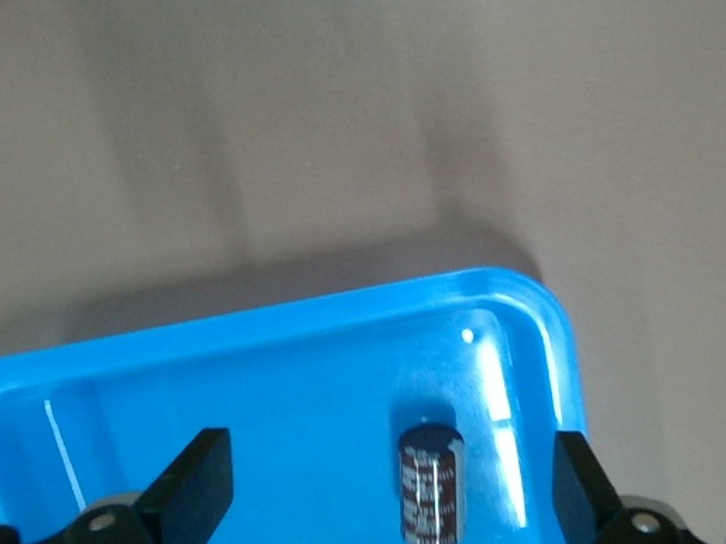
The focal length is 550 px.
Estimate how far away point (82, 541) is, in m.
0.098
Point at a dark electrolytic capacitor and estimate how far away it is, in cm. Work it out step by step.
Location: (432, 486)
Endpoints: (401, 488), (463, 488)
Apparent size = 463 − 401 = 62 px
Actual size ≈ 2.7 cm
Distance = focal length × actual size ÷ apparent size = 550 × 2.7 ÷ 62 = 24.0 cm
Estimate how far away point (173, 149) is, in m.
0.233
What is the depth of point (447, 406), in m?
0.255
